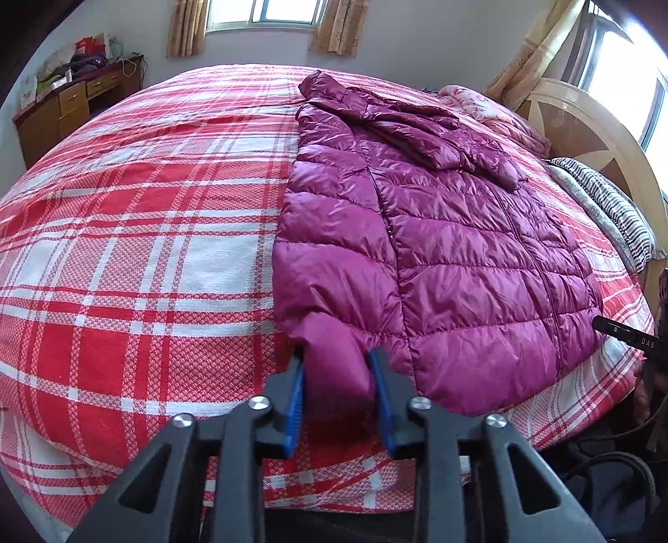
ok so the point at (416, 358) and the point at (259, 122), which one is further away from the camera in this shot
point at (259, 122)
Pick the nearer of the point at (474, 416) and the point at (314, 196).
point at (474, 416)
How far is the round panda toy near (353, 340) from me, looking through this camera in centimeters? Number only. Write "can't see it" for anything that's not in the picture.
can't see it
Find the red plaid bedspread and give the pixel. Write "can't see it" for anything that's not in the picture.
(138, 234)
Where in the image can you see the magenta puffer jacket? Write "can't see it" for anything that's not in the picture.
(439, 234)
